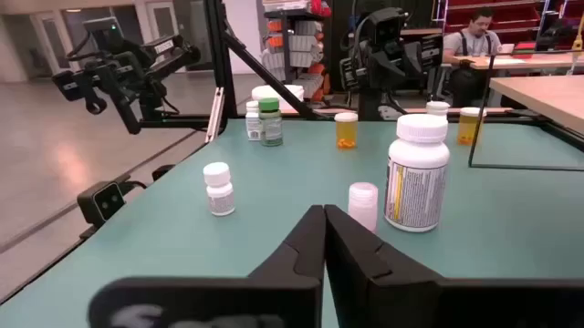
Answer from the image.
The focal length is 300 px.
Prompt: The spot at pixel (323, 255) to the spot at pixel (495, 42), how far?
1) 24.812 metres
2) 12.767 metres
3) 6.569 metres
4) 3.380 metres
Response: 4

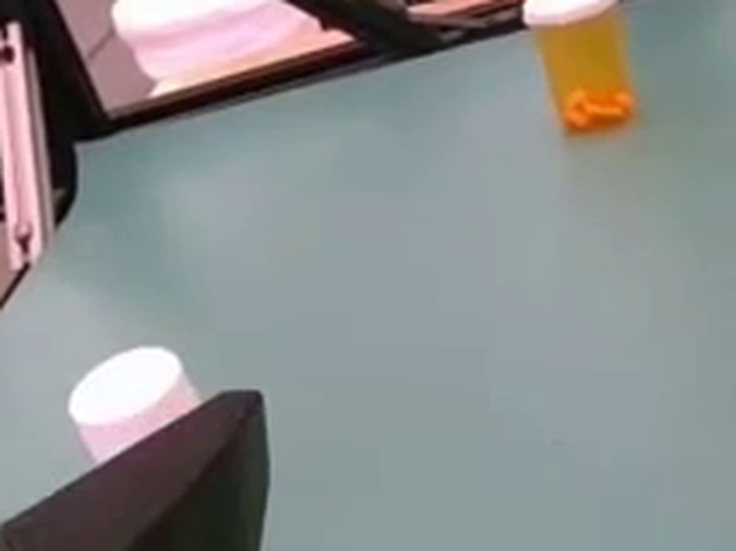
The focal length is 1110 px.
Prompt: The spot at pixel (371, 66) to the spot at pixel (344, 460), how far?
1) 0.390 metres
2) 0.612 metres
Response: 1

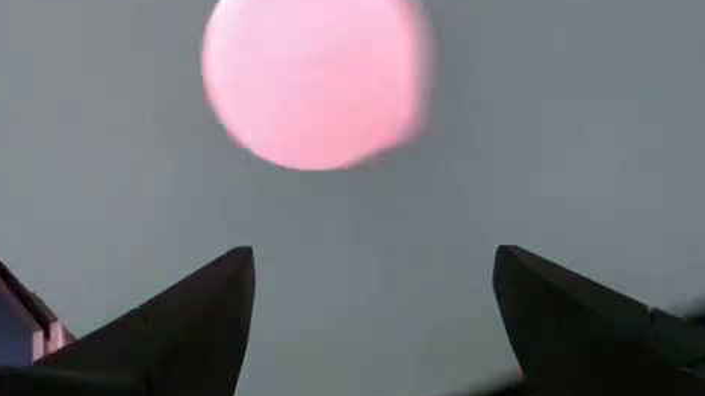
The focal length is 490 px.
Prompt: The spot at pixel (106, 355) to the spot at pixel (127, 339), how far?
Response: 0.005 metres

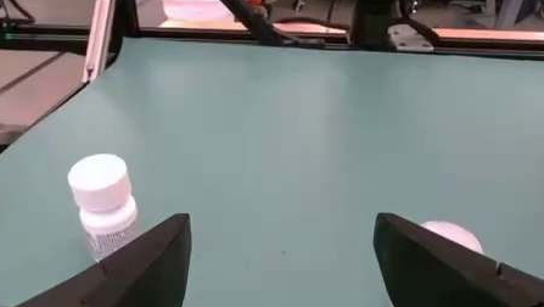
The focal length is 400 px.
Prompt: The spot at pixel (251, 225) to the spot at pixel (517, 10), how far?
1) 2.684 metres
2) 1.875 metres
Response: 1

